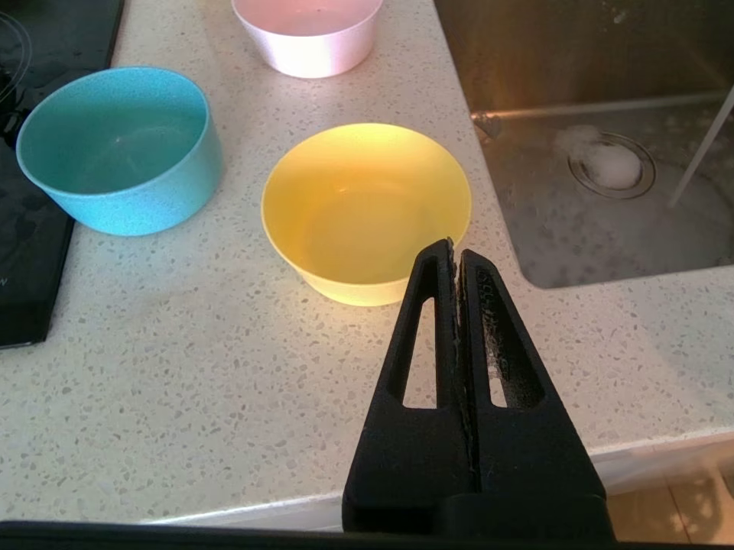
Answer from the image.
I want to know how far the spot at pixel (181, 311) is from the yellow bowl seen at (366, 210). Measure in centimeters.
Approx. 13.3 centimeters.
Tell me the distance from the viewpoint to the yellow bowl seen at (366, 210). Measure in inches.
Approx. 13.3 inches.
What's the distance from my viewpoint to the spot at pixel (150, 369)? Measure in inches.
Approx. 11.3 inches.
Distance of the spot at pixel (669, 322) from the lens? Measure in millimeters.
Approx. 287 millimeters.
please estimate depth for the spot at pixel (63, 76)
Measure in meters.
Approx. 0.417 meters.
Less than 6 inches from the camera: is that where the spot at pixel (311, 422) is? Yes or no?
No.
